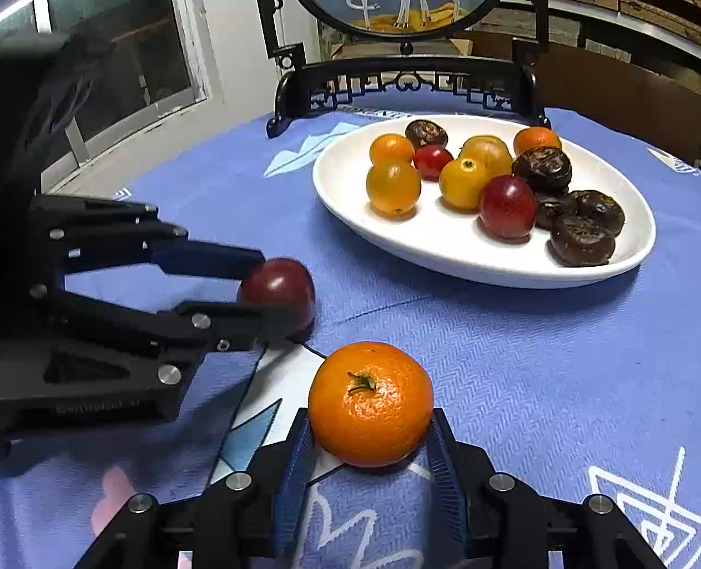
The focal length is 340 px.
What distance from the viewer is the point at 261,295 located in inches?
5.94

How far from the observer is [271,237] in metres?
0.242

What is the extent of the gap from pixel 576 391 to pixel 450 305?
0.078 m

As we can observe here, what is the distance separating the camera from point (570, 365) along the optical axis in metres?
0.134

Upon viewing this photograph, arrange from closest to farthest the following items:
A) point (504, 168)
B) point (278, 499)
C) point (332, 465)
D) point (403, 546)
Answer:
point (278, 499) < point (403, 546) < point (332, 465) < point (504, 168)

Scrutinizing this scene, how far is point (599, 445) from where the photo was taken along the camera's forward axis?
103 millimetres

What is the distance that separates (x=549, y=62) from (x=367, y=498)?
1.238 m

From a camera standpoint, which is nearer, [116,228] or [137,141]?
[116,228]

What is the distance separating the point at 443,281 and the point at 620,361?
0.108 m

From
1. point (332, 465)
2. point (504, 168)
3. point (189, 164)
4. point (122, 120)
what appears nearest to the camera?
point (332, 465)

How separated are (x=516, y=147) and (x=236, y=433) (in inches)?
12.04

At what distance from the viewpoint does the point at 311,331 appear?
172mm

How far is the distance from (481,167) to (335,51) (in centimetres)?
148.3

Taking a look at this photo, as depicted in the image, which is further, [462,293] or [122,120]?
[122,120]

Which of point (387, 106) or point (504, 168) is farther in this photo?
point (387, 106)

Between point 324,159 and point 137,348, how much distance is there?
0.195m

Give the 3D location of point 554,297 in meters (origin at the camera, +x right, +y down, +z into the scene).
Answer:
(0.113, 0.004, 0.166)

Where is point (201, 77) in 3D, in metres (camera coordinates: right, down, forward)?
(-0.606, -0.861, 1.110)

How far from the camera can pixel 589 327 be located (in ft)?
0.485

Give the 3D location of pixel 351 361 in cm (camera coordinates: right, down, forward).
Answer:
(0.0, 2.5, 10.9)

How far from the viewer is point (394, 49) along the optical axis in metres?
1.115

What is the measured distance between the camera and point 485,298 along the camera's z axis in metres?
0.173

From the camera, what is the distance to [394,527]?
0.098 meters
